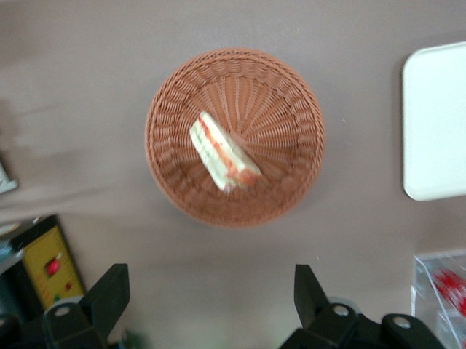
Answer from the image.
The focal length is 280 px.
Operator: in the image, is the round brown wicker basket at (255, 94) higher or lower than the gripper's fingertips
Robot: higher
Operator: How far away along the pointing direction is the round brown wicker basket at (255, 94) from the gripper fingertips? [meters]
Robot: 0.340 m
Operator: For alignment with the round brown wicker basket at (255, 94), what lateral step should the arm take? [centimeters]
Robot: right 4.8 cm
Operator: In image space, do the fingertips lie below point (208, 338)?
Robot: no
